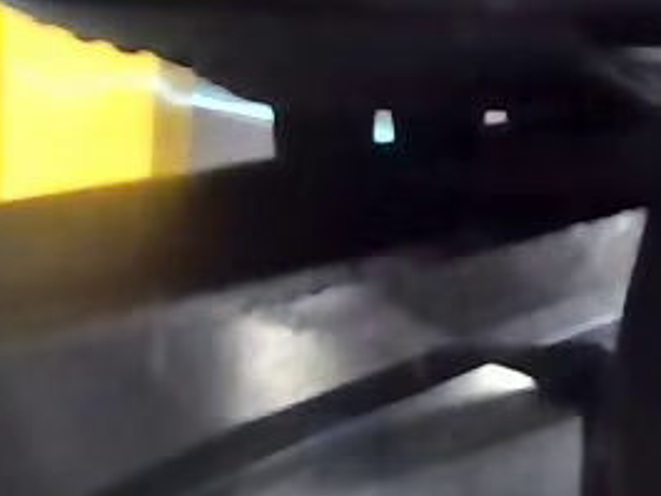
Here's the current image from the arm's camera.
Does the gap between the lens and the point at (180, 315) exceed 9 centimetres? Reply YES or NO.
NO

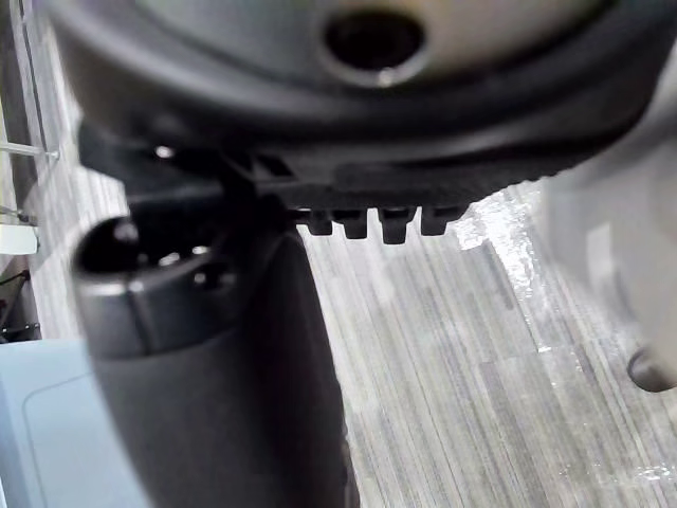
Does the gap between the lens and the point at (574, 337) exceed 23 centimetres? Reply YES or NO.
YES

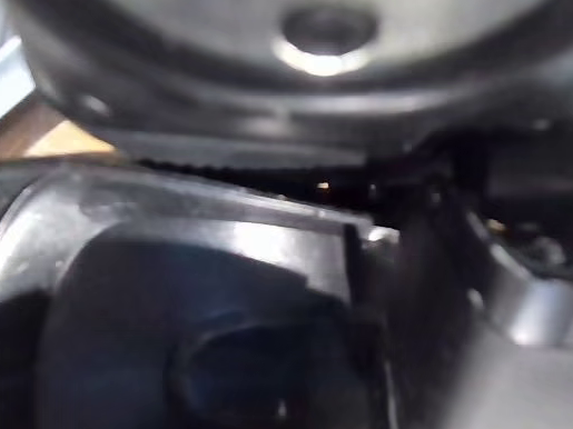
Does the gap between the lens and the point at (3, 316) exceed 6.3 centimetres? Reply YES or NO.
YES

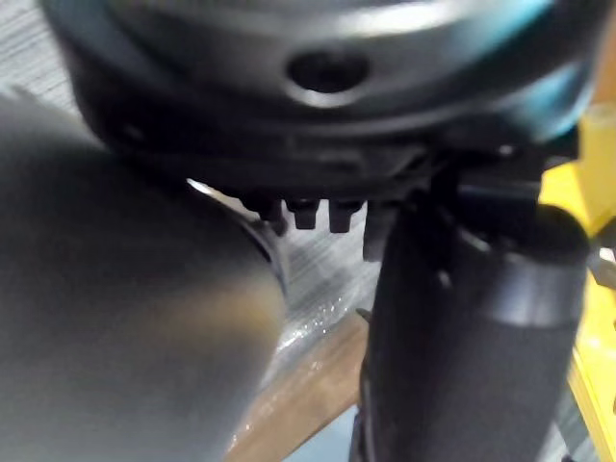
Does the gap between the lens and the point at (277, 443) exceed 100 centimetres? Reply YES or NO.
NO

